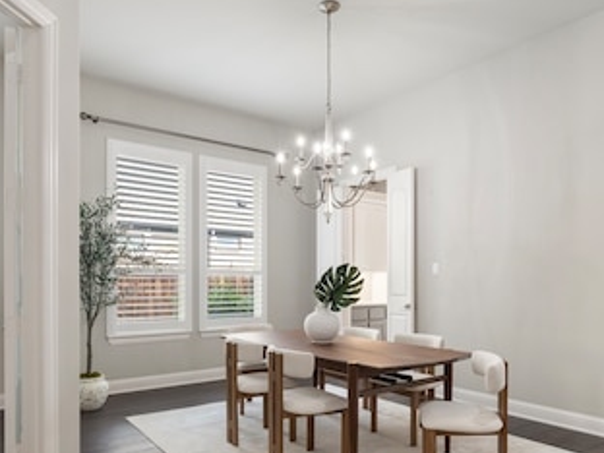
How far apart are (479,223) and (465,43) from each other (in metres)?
1.55

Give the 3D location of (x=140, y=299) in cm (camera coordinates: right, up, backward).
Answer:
(-175, -81, -490)

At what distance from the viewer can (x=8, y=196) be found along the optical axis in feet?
7.28

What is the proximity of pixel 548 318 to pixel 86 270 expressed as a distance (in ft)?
13.4

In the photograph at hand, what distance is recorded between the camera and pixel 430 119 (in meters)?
4.89

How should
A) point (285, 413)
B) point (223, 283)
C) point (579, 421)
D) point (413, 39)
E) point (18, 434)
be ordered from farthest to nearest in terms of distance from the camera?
point (223, 283) > point (413, 39) > point (579, 421) > point (285, 413) > point (18, 434)

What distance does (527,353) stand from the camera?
3857mm

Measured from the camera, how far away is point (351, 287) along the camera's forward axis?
3.27 metres

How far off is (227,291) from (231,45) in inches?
107

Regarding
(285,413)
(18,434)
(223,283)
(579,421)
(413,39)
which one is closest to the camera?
(18,434)

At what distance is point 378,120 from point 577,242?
263 cm

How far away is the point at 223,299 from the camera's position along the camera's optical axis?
18.0ft

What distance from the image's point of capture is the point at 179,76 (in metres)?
4.83

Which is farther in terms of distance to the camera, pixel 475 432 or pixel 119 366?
pixel 119 366

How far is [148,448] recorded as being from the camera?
10.0 ft

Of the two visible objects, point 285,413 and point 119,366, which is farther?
point 119,366

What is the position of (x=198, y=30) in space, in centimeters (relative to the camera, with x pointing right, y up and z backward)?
(-85, 156, -394)

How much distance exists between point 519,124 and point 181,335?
3.98 metres

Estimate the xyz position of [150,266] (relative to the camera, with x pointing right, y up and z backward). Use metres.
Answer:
(-1.65, -0.46, -4.95)

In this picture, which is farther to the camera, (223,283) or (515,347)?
(223,283)

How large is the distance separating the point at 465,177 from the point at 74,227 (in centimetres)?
346

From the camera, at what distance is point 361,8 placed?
3653 mm

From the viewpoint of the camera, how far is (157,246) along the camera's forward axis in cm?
507
